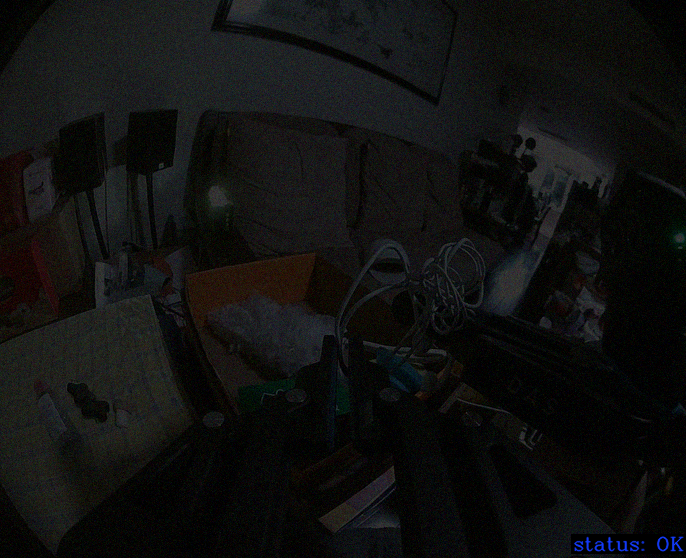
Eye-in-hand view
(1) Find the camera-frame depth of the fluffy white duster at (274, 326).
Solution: about 329 millimetres
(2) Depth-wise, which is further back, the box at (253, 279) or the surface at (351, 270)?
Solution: the surface at (351, 270)
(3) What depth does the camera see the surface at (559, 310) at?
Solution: about 1079 millimetres
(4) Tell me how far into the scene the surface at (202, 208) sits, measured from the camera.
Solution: about 774 millimetres
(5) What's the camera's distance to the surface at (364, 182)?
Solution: about 1256 millimetres
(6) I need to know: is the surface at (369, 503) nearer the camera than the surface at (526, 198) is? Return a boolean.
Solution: true
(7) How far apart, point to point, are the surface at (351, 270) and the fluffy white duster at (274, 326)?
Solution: about 658 millimetres
